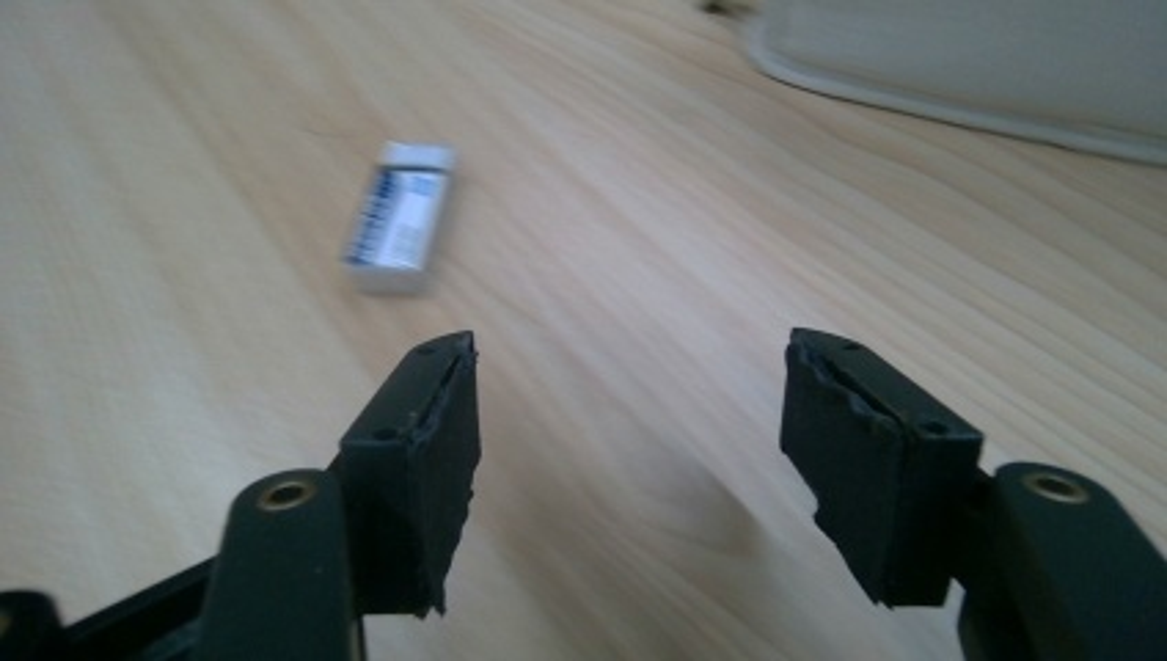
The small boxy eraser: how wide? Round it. 0.02 metres
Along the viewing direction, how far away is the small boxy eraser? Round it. 0.14 metres
